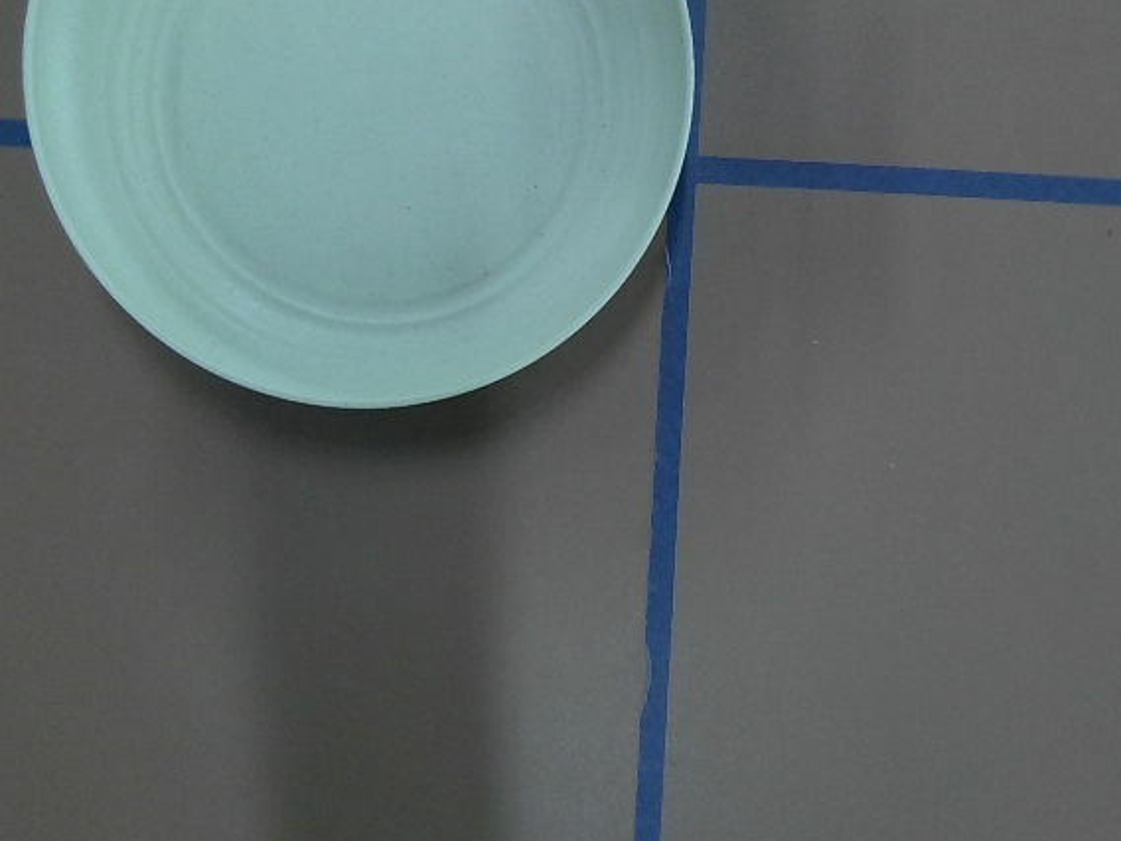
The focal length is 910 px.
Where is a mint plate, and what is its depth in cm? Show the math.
Location: (358, 160)
Endpoints: (46, 186), (673, 186)
Size in pixels = 673 − 46 = 627 px
Actual size ≈ 21.6 cm
Distance from the camera = focal length × actual size ÷ size in pixels = 910 × 21.6 ÷ 627 = 31.3 cm
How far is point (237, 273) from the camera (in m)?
0.33
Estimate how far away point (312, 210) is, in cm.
33.6
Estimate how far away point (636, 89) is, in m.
0.33
